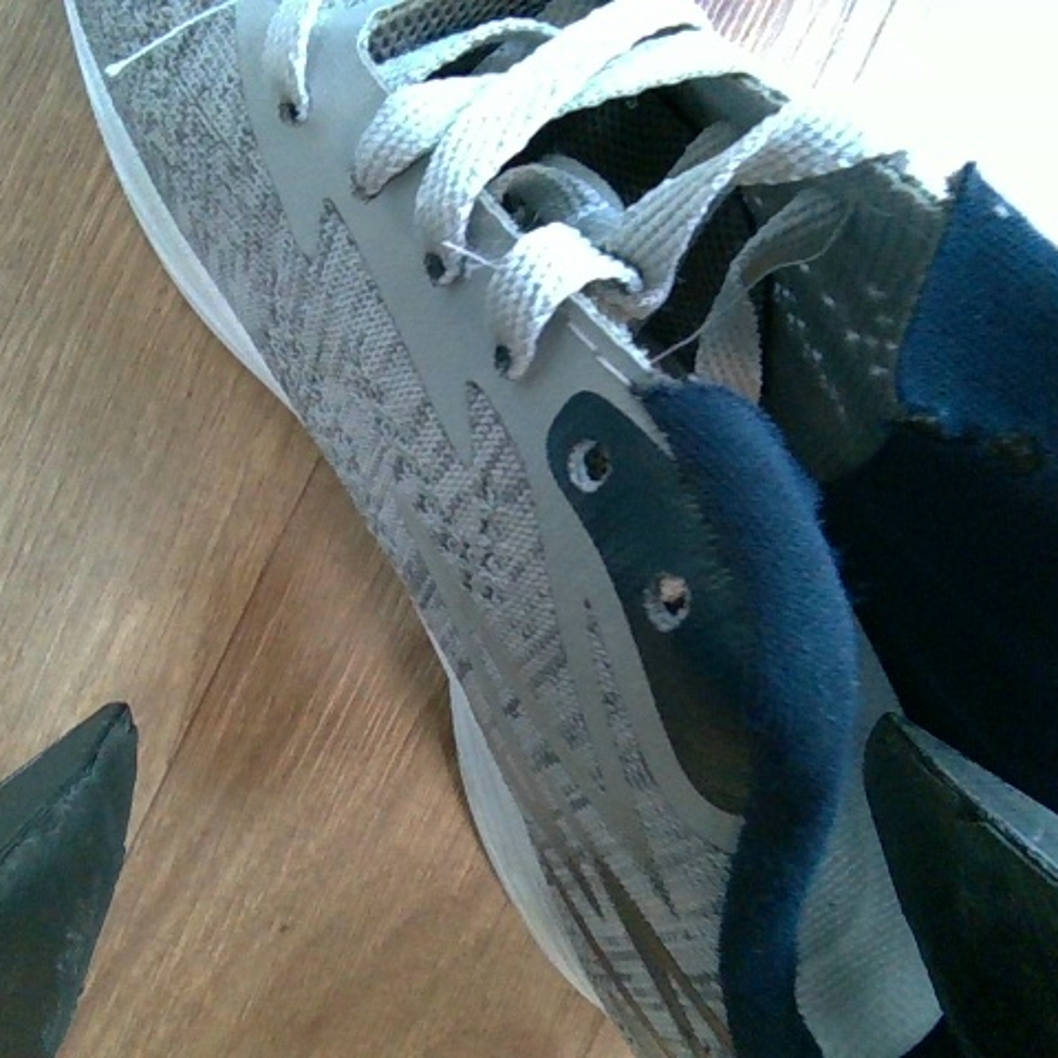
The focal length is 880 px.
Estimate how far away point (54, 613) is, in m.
0.173
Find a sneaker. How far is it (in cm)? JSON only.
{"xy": [598, 307], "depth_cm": 8.4}
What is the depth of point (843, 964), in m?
0.095
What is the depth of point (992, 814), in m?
0.079
